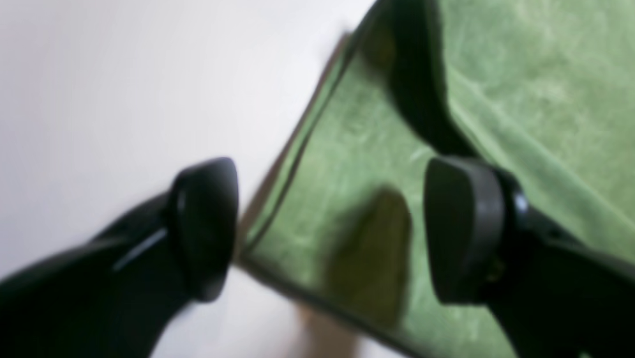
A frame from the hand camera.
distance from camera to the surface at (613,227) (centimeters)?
15.2
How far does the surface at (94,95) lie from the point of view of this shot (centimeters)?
11.5
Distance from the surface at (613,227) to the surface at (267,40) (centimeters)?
17.3
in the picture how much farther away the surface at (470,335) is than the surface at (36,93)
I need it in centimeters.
2.3
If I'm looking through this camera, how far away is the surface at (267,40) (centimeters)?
12.9
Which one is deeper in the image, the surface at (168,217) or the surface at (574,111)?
surface at (574,111)
